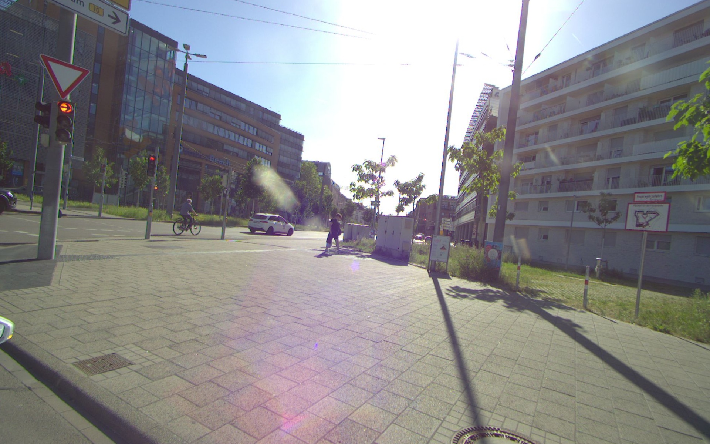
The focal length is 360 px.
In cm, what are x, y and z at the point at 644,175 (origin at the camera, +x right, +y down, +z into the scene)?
(2518, -478, 3188)

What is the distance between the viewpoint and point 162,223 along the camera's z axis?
24.8 metres

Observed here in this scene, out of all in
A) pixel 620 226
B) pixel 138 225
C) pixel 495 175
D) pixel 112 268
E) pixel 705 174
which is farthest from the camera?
pixel 620 226

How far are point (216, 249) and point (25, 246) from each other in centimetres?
499

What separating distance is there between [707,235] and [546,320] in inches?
1212

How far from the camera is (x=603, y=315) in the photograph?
789cm

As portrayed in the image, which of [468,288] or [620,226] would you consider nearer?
[468,288]

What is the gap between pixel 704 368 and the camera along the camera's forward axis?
4.88 m

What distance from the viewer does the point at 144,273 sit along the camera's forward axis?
7256mm

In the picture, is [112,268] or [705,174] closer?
[112,268]

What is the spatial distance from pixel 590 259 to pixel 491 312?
35.4 m

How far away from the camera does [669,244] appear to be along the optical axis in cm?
2985

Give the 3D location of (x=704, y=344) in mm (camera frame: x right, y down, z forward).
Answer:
(5936, 1851, 6234)

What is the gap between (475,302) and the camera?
769 cm

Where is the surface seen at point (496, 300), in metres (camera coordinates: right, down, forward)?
(3.17, 1.49, 8.29)

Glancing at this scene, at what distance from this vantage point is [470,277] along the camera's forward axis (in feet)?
39.1

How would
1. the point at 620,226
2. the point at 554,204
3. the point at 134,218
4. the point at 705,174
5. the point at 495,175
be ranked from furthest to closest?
the point at 554,204 → the point at 620,226 → the point at 134,218 → the point at 495,175 → the point at 705,174

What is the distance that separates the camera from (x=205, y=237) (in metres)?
19.3

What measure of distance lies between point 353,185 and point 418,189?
9.78 meters

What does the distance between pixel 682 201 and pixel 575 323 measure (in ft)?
102

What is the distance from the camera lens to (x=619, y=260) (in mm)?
33155

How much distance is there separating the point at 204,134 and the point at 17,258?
248 ft

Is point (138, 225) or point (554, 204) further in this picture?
point (554, 204)
